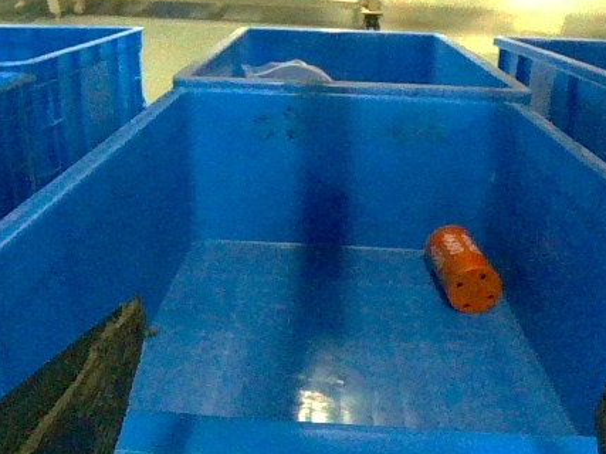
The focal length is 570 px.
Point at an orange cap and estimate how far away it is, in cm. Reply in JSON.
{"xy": [471, 283], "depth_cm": 46.1}
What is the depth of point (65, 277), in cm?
29.0
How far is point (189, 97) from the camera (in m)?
0.526
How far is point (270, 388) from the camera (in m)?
0.394
